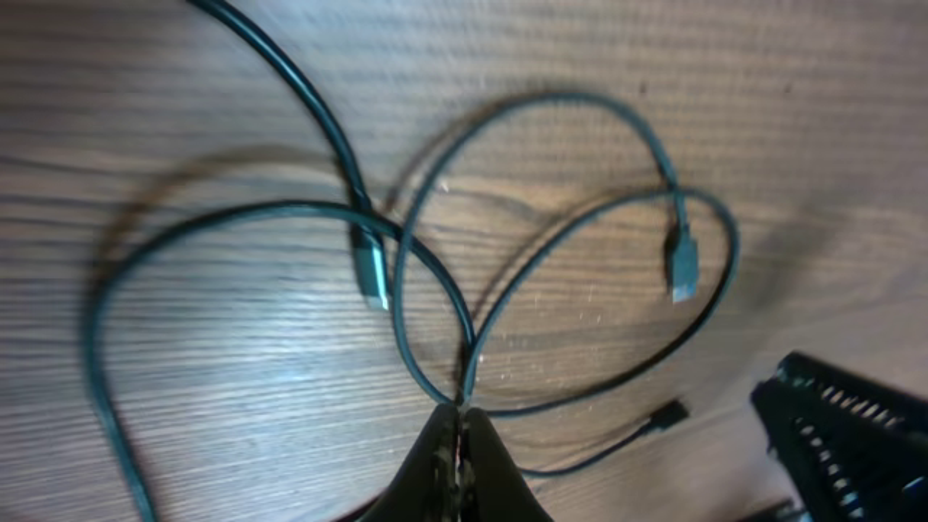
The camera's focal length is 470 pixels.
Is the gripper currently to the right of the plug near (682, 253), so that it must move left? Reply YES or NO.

NO

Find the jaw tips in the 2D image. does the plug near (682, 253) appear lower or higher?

higher

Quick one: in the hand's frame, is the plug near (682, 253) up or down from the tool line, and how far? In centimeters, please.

2.2 centimeters down

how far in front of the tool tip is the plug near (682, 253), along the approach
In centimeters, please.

approximately 13.1 centimeters

